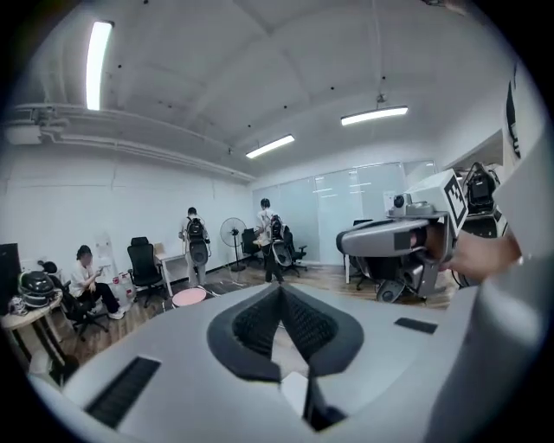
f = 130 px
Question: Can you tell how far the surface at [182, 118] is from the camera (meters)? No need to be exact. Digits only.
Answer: 2.09

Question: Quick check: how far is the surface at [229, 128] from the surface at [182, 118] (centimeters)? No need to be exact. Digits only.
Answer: 119

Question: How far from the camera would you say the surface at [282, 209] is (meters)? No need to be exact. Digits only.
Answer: 3.76

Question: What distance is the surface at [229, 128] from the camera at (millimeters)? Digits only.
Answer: 2829

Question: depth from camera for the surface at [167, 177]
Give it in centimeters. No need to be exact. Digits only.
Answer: 234

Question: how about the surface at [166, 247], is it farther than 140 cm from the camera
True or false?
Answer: True

